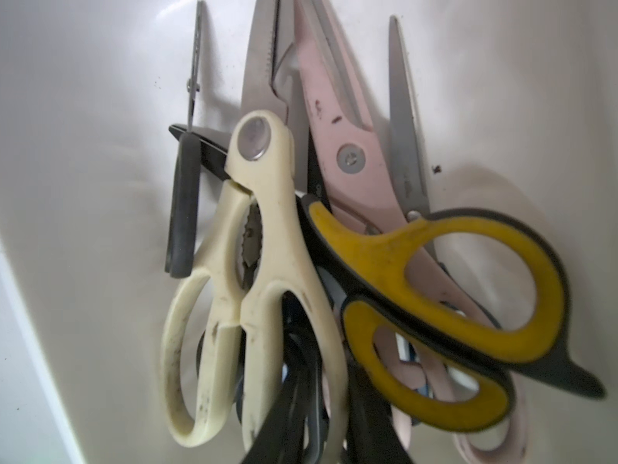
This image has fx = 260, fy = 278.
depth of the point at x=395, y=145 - 0.11 m
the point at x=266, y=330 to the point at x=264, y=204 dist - 0.04 m
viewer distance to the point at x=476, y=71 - 0.10 m
